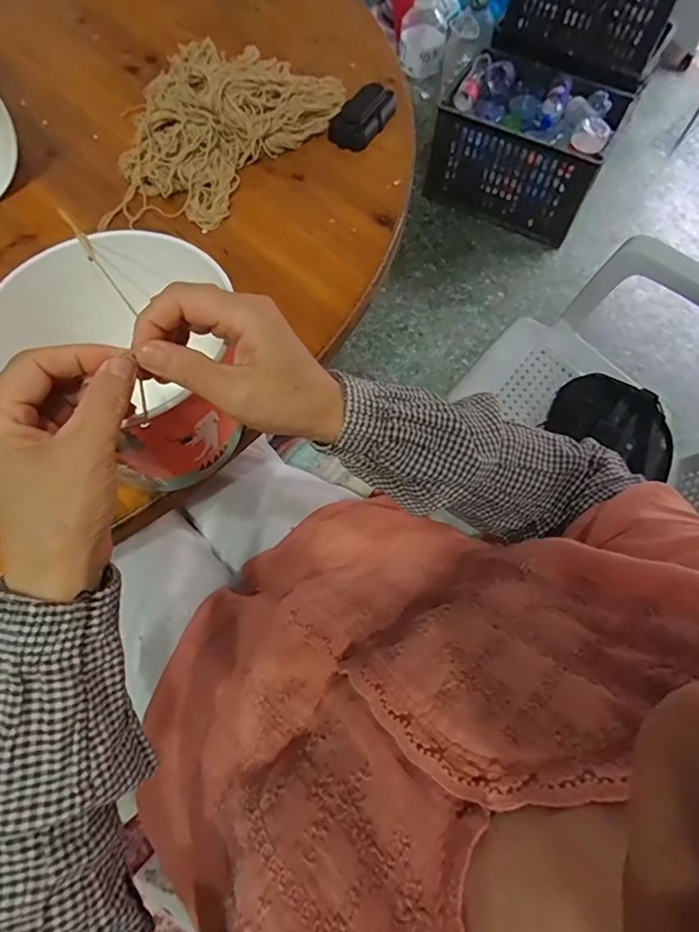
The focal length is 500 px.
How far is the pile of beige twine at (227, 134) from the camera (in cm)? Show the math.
Edge pixels: (257, 48), (194, 224)
Actual size ≈ 21.7 cm
Size in the image = sqrt((257 - 194)^2 + (224 - 48)^2) = 187 px
Depth = focal length * actual size / size in the image = 500 * 21.7 / 187 = 58.0 cm
